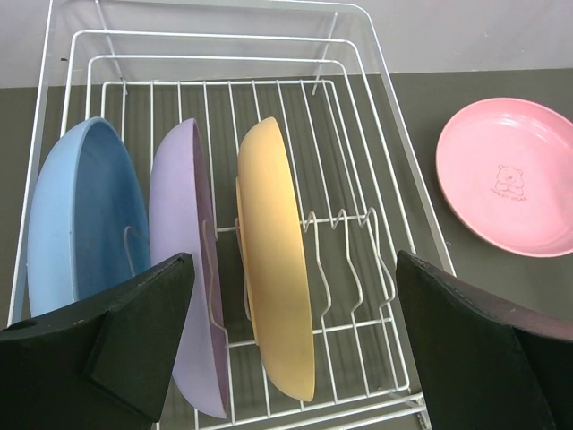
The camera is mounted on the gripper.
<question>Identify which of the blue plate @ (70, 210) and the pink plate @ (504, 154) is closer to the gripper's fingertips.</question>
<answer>blue plate</answer>
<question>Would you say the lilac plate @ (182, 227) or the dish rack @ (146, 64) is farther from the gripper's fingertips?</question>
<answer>dish rack</answer>
